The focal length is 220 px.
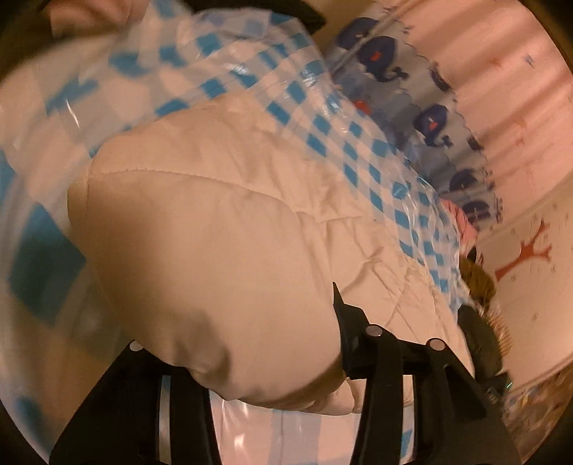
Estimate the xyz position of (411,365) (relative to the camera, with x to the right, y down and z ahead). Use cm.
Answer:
(4.8, 4.9, 6.4)

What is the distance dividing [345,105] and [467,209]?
4.089 feet

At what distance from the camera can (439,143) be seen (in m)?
0.84

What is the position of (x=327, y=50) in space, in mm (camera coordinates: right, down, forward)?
(167, -716, 624)

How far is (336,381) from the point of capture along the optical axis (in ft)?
0.24

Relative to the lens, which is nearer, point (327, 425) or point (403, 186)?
point (327, 425)

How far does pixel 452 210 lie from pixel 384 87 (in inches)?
36.21

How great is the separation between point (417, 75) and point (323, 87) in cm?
54.6

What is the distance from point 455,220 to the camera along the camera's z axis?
1.12 m

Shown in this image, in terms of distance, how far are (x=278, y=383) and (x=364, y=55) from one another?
1021mm

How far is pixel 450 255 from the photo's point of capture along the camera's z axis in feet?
2.84

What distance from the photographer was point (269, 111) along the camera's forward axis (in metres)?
0.38

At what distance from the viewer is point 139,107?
16.6cm

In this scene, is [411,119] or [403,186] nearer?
[403,186]

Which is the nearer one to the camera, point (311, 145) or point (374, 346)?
point (374, 346)

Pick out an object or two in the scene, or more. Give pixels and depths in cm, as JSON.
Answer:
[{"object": "blue-and-white checked plastic cloth", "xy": [294, 93], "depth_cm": 44.3}]

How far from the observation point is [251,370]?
6.3 centimetres

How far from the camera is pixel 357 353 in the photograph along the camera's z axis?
7.0 cm
